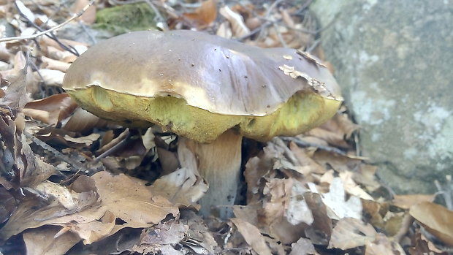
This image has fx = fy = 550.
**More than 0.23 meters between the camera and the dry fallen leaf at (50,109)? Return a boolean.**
True

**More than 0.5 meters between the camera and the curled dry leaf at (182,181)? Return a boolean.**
False

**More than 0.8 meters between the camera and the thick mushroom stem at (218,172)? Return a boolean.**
False

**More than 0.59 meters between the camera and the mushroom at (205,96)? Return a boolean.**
False

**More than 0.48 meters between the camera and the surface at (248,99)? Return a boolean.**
False

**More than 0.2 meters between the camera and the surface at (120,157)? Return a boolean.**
True

